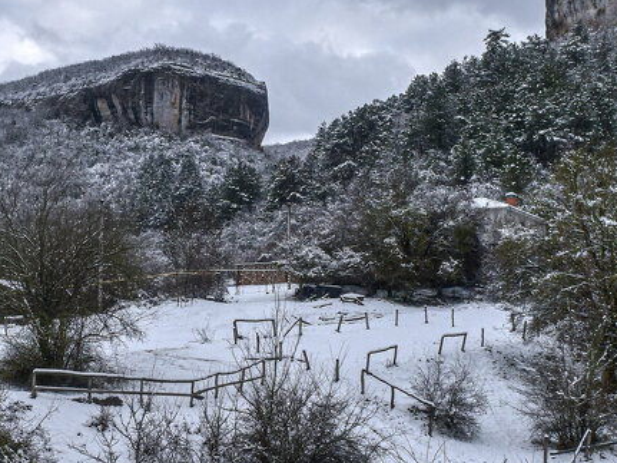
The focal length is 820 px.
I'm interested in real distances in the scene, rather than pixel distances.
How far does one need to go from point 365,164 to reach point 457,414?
4485 cm

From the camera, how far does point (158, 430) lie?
16.0m

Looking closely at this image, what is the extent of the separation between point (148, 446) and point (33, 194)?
49.0 ft

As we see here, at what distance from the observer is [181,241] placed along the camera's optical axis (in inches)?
2069

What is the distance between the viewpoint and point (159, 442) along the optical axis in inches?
614

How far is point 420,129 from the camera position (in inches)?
2652

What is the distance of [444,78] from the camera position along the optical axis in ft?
238

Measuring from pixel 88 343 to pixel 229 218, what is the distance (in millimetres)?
46805

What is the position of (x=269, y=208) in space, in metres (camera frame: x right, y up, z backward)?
(-3.62, 1.85, -70.17)

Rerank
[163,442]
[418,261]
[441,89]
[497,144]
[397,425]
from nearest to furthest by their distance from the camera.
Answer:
[163,442]
[397,425]
[418,261]
[497,144]
[441,89]

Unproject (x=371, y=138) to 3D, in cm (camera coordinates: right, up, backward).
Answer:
(475, 775, -7255)

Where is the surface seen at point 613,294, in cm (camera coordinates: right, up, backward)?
(809, -180, -2472)

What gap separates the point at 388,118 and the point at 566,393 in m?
52.7

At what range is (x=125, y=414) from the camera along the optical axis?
60.9ft

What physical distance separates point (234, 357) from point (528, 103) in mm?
39081

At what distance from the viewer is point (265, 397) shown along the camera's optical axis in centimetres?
1427

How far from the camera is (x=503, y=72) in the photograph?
74906 mm

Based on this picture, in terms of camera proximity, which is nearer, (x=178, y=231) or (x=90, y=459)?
(x=90, y=459)

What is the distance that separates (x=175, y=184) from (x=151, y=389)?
5309 cm

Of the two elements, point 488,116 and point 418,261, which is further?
point 488,116

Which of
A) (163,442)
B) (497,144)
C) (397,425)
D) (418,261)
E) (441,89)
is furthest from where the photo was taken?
(441,89)

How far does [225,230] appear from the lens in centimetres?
6678

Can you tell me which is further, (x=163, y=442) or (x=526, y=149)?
(x=526, y=149)
